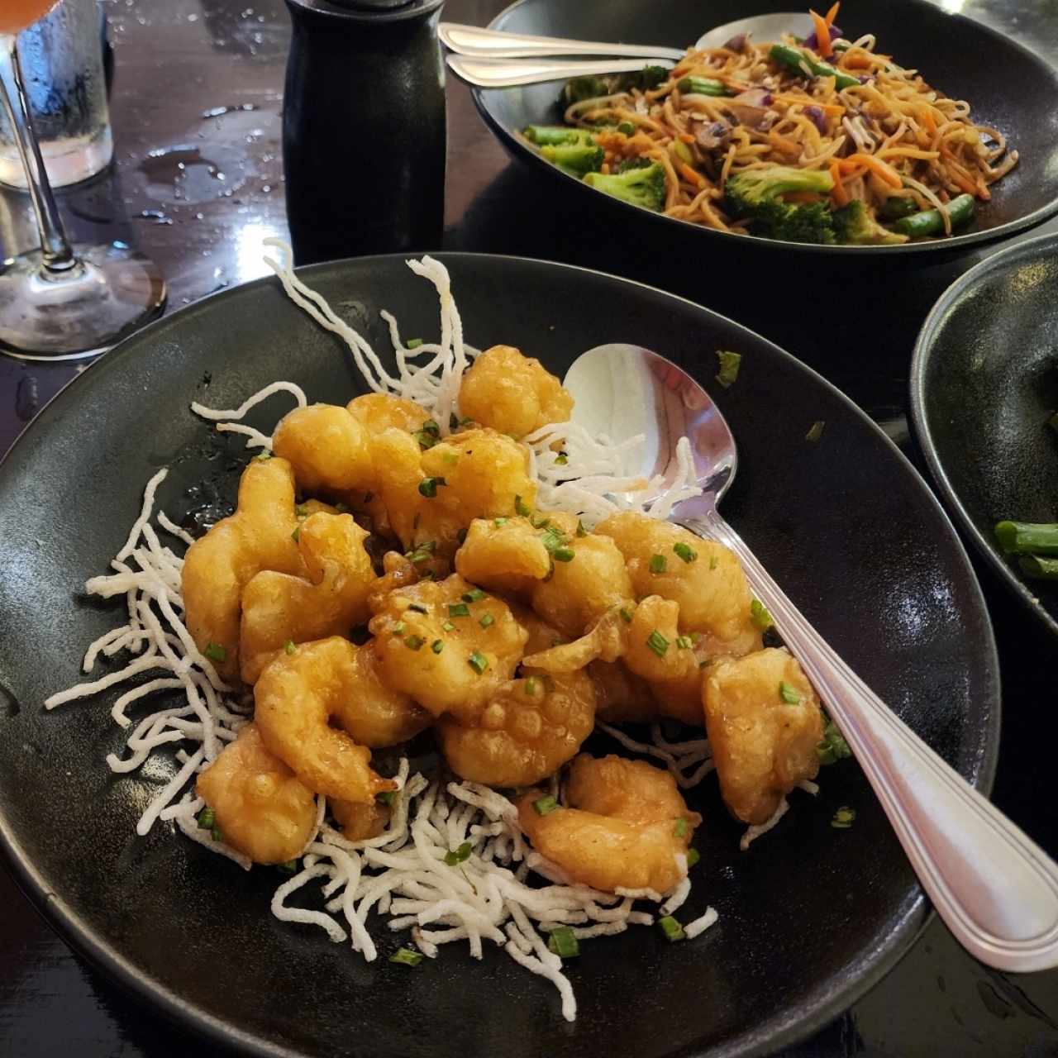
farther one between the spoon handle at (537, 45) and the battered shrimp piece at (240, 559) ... The spoon handle
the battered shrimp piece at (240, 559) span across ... 3.3cm
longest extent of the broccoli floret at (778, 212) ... 4.8cm
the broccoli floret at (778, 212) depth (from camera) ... 59.8cm
